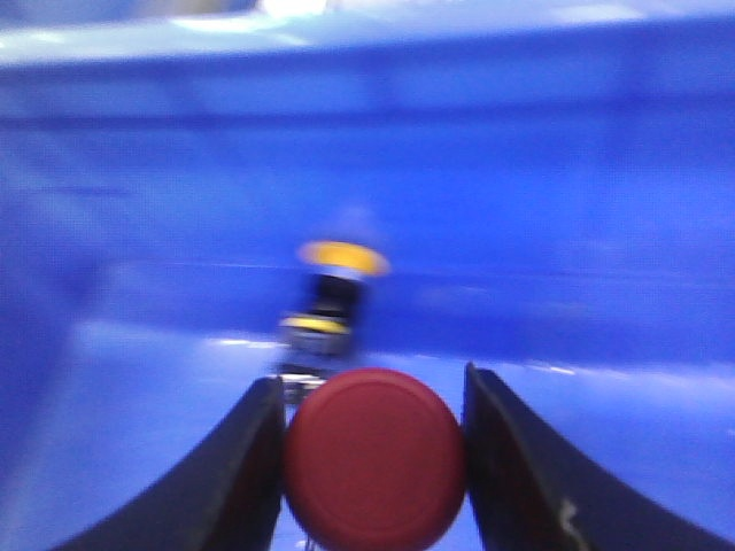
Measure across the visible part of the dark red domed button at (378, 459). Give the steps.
True size: about 3.3 cm
Edges: (285, 459), (464, 459)
Size in the image = 464 - 285 = 179 px
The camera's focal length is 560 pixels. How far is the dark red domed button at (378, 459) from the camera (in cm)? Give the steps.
Distance = focal length * true size / size in the image = 560 * 3.3 / 179 = 10.3 cm
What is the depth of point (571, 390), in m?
0.238
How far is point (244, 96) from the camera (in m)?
0.171
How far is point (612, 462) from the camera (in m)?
0.225
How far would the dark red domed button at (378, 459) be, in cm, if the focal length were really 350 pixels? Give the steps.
Distance = focal length * true size / size in the image = 350 * 3.3 / 179 = 6.5 cm
